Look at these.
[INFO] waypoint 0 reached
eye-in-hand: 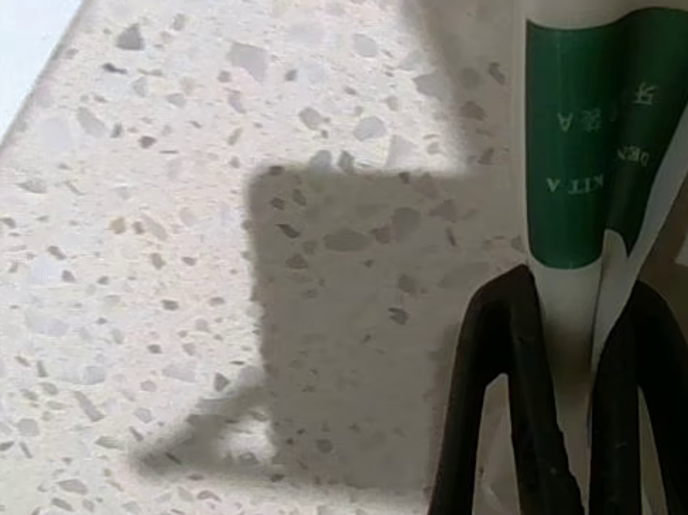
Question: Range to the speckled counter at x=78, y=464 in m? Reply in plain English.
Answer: Its depth is about 0.167 meters.

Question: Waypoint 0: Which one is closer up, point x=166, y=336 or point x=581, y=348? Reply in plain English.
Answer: Should be point x=581, y=348.

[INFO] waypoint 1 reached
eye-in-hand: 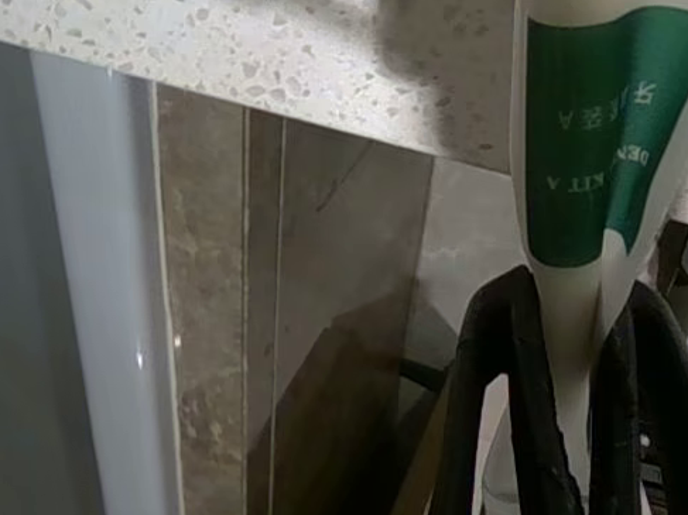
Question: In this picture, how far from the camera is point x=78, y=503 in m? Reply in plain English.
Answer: It's roughly 0.912 meters from the lens.

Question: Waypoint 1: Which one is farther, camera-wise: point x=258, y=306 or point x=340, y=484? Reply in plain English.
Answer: Point x=340, y=484 is the more distant one.

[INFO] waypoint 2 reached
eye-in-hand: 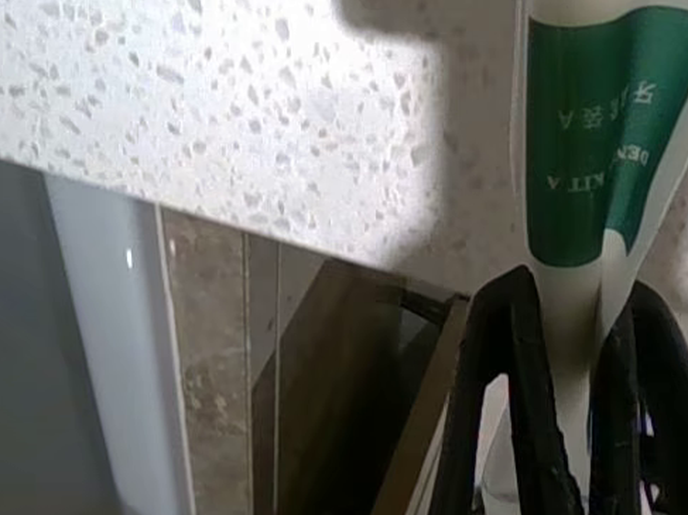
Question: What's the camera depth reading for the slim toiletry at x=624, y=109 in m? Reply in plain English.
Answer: It's roughly 0.098 meters from the lens.

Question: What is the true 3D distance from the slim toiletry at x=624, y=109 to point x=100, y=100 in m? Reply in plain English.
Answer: I'd say 0.188 meters.

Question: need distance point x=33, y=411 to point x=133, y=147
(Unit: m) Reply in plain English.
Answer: They're about 0.669 meters apart.

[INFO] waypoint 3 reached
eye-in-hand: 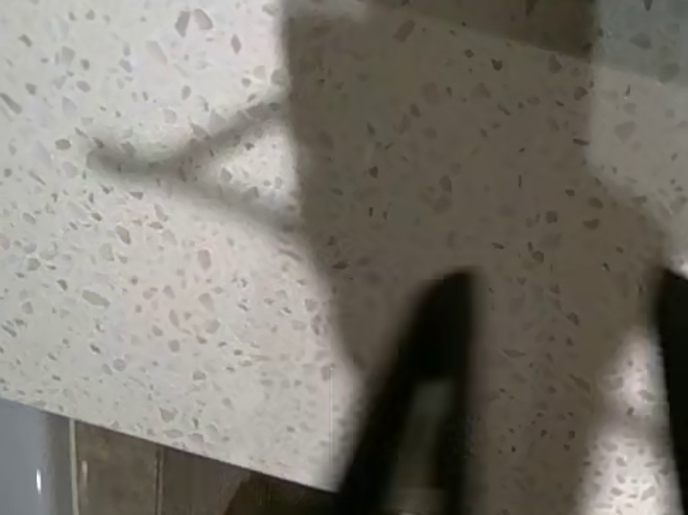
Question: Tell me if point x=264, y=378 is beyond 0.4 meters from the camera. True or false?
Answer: false

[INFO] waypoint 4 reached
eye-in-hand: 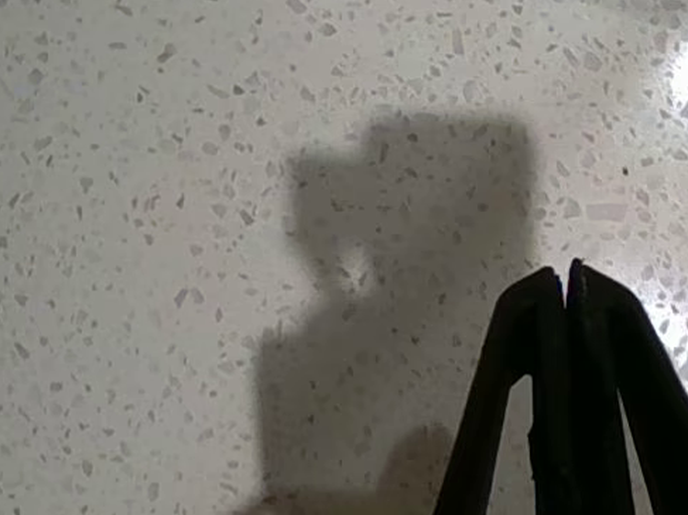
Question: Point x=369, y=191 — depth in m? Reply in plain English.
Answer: Approximately 0.276 meters.

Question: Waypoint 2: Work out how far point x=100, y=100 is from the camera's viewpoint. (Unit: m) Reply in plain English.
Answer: It's 0.260 meters away.

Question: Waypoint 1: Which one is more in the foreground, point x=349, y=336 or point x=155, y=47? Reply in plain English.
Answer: It's point x=155, y=47.

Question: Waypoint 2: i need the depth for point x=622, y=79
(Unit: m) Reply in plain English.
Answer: About 0.096 meters.

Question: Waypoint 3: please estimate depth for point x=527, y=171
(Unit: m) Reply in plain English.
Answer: Close to 0.209 meters.

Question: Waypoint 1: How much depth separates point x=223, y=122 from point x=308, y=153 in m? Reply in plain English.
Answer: It's 0.128 meters farther away.

